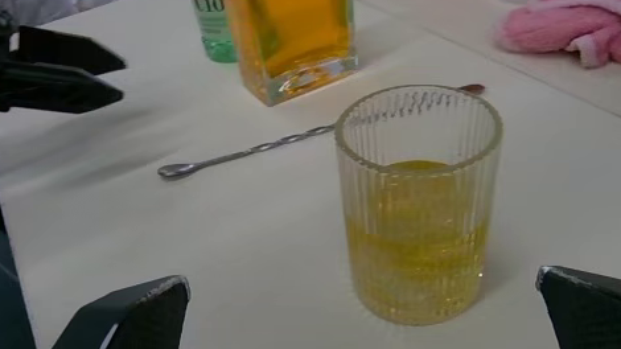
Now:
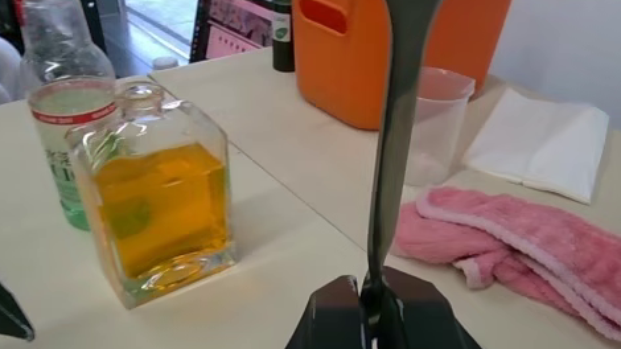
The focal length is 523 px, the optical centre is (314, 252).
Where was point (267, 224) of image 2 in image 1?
[383, 43]
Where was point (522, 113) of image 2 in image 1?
out of view
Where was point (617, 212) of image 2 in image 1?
out of view
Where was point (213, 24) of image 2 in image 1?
out of view
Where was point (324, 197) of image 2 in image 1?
[434, 20]
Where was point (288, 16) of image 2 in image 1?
out of view
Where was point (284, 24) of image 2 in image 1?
out of view
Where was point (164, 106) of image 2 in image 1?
out of view
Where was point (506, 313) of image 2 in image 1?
out of view
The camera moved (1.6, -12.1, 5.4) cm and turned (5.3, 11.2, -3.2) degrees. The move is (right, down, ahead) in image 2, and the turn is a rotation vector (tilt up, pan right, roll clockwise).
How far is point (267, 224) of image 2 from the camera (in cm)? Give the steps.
In image 1: (383, 43)
Lens distortion: small
Without the rotation = (383, 43) rotated by (-5.3, -11.2, 3.2) degrees = (290, 100)
Parallax in y = 100 - 224 = -124 px
Pixels from centre = 100 - 252 = -152 px
Depth = (focal length · move down - pixels from centre · move ahead) / parallax = (523 · (-12.1) - (-152) · 5.4) / (-124) = (-6328.3 - (-820.8)) / (-124) = -5507.5 / (-124) = 44.4 cm
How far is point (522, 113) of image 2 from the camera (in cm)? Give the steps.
In image 1: out of view, so can't triangulate
Estimated depth ≈ 60.0 cm
